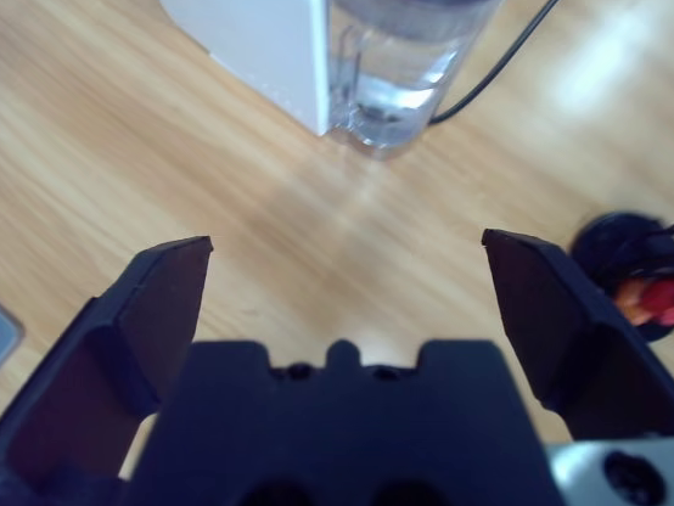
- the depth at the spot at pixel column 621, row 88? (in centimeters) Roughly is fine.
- Depth: 33 cm.
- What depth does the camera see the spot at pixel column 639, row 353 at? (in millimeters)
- Looks like 64 mm.
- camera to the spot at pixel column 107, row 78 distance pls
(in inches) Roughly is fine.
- About 13 in from the camera.
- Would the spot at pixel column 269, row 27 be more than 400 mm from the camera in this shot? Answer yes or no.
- No
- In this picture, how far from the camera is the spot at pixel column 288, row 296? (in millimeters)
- Estimated at 295 mm.
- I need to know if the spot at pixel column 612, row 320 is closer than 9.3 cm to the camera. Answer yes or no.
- Yes
